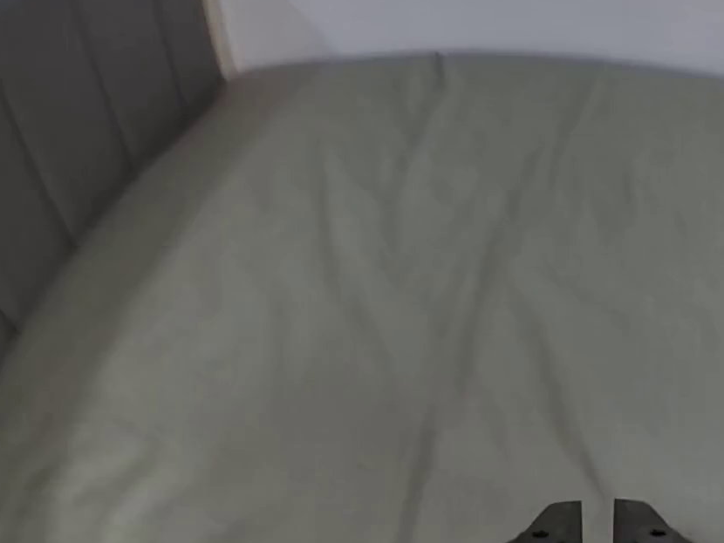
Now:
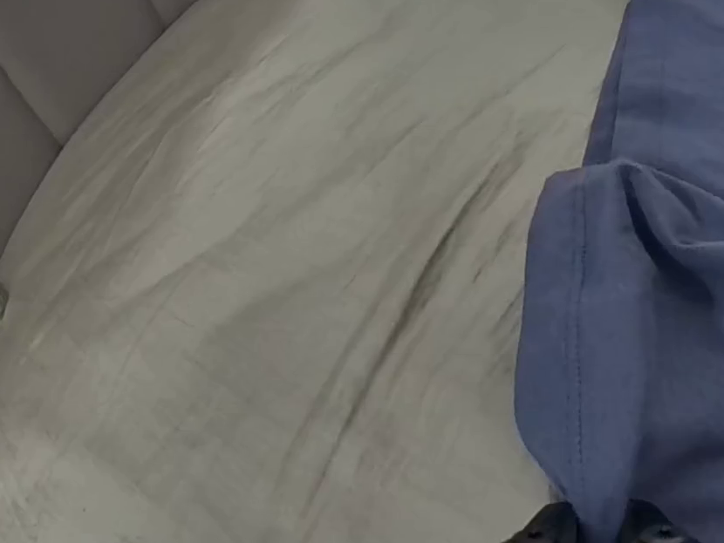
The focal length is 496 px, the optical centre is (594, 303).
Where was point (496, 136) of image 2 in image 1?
out of view
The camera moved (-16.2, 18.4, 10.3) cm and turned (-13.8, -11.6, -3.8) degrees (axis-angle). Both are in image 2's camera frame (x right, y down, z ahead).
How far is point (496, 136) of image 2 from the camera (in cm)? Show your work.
Same point in image 1: out of view, so can't triangulate
Estimated depth: about 19.8 cm
